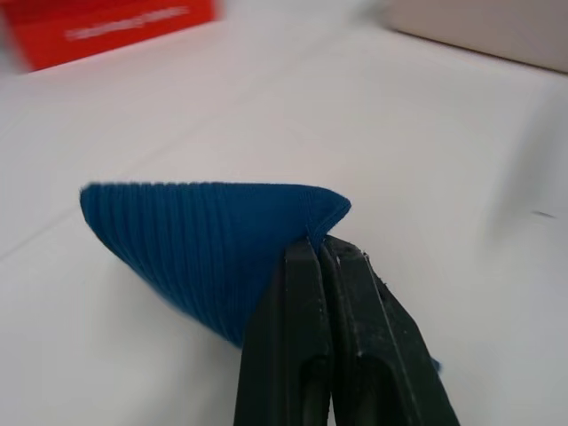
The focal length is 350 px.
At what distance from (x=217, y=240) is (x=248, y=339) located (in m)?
0.04

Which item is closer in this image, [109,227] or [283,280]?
[283,280]

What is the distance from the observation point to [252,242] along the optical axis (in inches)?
3.90

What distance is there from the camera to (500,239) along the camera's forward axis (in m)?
0.19

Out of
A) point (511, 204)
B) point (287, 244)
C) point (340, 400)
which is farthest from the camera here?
point (511, 204)

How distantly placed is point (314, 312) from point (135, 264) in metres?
0.07

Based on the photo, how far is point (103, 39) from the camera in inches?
12.95

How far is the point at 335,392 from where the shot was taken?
0.207 ft

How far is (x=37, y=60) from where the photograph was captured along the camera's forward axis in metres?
0.31

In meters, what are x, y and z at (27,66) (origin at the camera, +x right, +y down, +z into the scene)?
(-0.225, -0.130, 0.310)

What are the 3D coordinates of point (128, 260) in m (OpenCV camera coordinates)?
(-0.047, 0.014, 0.107)

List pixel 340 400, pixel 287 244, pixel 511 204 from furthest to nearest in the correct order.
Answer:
1. pixel 511 204
2. pixel 287 244
3. pixel 340 400

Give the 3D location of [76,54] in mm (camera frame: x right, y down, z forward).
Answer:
(-190, -147, 324)

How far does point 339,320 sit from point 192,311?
0.205 feet

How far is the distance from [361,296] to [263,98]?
243mm

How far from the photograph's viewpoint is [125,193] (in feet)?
0.35

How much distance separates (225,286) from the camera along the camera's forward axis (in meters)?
0.10

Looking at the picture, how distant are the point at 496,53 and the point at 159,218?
36.6 cm

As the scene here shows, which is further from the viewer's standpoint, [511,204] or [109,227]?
[511,204]

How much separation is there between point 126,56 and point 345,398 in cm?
36.6

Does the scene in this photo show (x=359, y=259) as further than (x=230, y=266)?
No

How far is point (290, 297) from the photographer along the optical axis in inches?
2.59

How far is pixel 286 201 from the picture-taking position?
0.336ft
